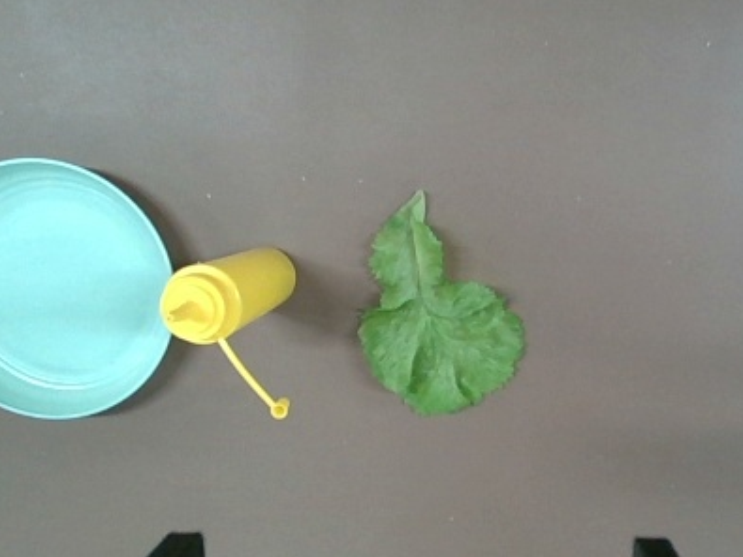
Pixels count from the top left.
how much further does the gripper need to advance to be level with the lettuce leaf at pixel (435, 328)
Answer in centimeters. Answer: 39.5 cm
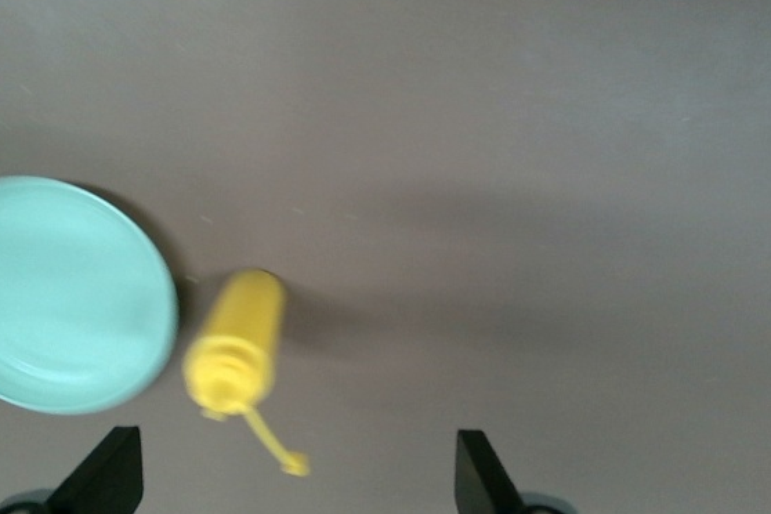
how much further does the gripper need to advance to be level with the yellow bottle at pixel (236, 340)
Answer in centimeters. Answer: 15.0 cm
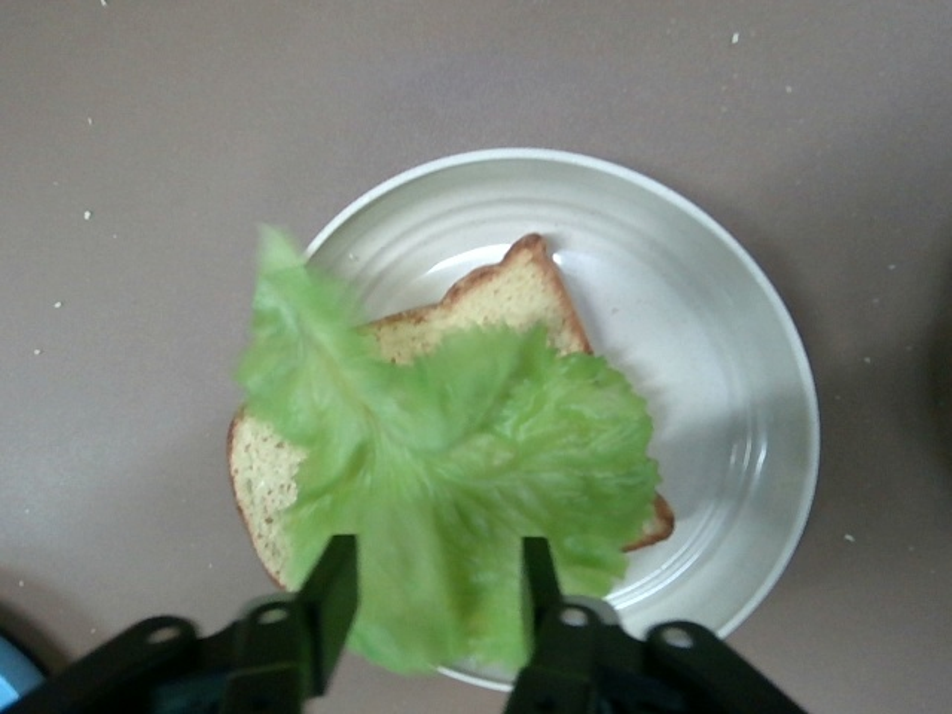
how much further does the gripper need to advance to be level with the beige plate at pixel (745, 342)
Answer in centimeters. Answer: 3.0 cm
